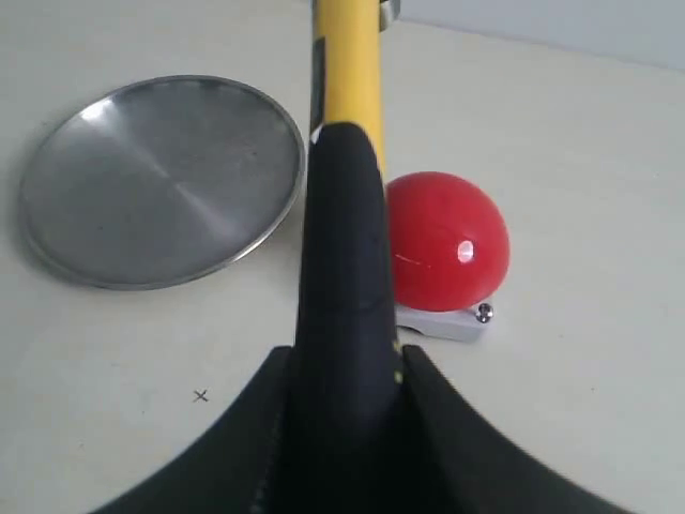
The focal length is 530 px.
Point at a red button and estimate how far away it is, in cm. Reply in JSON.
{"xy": [447, 241], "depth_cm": 27.0}
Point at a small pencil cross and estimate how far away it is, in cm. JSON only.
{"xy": [200, 396], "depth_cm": 29.7}
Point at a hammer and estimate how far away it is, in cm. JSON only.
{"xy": [348, 161], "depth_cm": 10.9}
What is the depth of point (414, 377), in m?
0.10
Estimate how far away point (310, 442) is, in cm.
8.5
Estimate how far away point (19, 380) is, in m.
0.30
